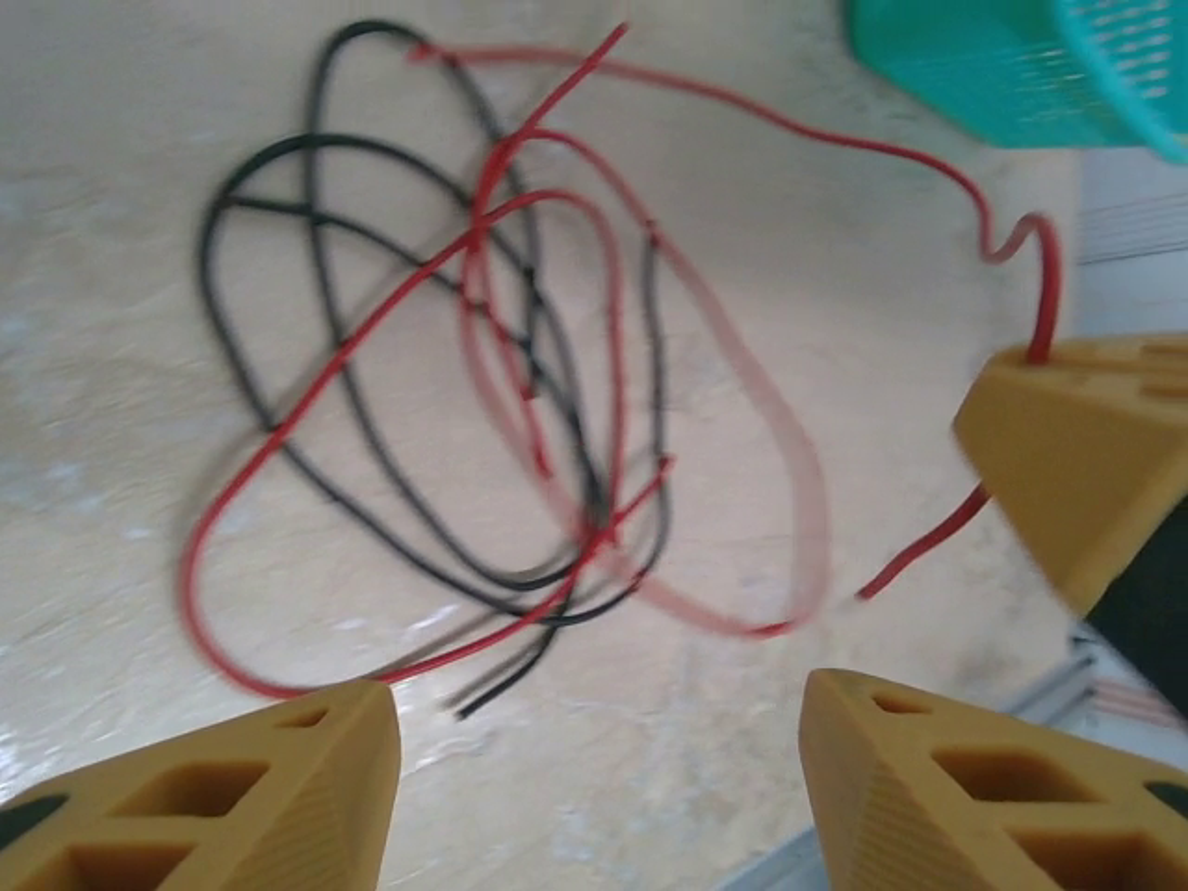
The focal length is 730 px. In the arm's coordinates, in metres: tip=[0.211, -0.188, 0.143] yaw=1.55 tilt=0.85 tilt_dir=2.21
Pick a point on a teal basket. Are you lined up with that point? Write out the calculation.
Teal basket: pixel (1029, 73)
Going straight down, the gripper lands at: (261, 577)
Gap right in the image ≈ 0.313 m
Gap up in the image ≈ 0.216 m
Image right, in the arm's axes = (cos(yaw), sin(yaw)) = (cos(1.55), sin(1.55)) = (0.021, 1.000)
Image up, in the arm's axes = (-sin(yaw), cos(yaw)) = (-1.000, 0.021)
Move = gap right * image right + gap up * image up = 0.313 * (0.021, 1.000) + 0.216 * (-1.000, 0.021) = (-0.209, 0.318) m
Goal = tip + move = (0.211, -0.188) + (-0.209, 0.318) = (0.002, 0.130) m
Distance to move = sqrt((-0.209)^2 + 0.318^2) = 0.381 m
Lined up (within 0.02 m)? 0.381 >= 0.02, so no
